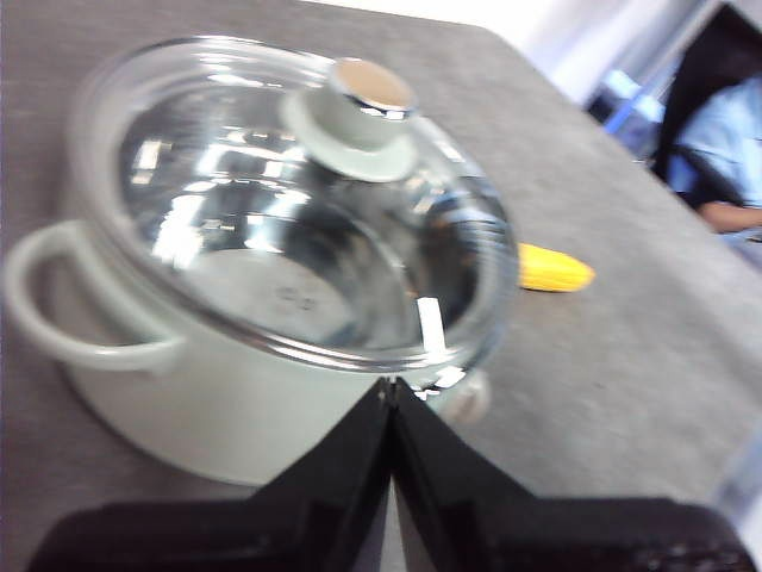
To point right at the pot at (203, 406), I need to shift 3.2 in to the left and 2.3 in down.
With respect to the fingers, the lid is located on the left.
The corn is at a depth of 21.1 in.
